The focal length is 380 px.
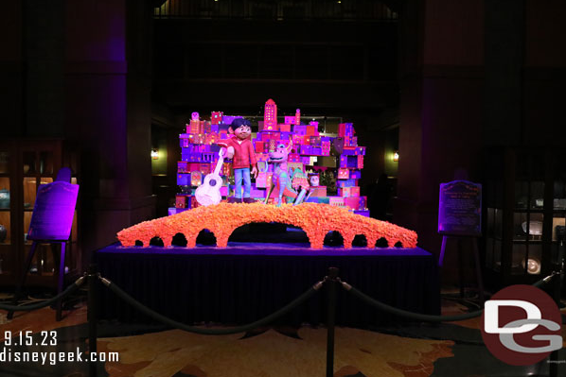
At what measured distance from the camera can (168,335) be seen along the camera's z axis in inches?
137

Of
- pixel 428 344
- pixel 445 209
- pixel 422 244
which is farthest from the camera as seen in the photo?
pixel 422 244

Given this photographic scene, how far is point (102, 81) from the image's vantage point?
528cm

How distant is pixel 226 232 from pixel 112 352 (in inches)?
55.8

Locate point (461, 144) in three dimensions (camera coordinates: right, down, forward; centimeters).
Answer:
(250, -62, 540)

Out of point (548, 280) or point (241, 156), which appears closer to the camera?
point (548, 280)

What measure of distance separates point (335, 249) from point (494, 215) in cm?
266

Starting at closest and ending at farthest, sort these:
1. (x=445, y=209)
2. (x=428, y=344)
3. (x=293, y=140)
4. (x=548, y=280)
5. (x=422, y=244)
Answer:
(x=548, y=280)
(x=428, y=344)
(x=445, y=209)
(x=422, y=244)
(x=293, y=140)

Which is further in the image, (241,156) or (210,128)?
(210,128)

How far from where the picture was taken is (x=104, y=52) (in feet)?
17.3

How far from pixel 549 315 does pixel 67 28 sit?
21.5ft

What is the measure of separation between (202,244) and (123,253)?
30.2 inches

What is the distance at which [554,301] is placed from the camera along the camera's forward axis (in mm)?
3026

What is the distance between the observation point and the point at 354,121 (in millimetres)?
12520

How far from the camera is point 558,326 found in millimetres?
3152

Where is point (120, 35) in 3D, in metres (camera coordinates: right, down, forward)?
(-2.22, -2.10, 5.25)

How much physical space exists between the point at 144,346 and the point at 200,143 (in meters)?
4.76

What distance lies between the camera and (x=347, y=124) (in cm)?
786

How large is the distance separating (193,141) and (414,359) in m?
5.66

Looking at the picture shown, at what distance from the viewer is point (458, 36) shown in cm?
534

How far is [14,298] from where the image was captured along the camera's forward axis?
395 centimetres

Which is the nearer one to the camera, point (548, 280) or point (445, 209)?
point (548, 280)

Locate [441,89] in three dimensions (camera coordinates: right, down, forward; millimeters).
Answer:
(2204, -1381, 5355)
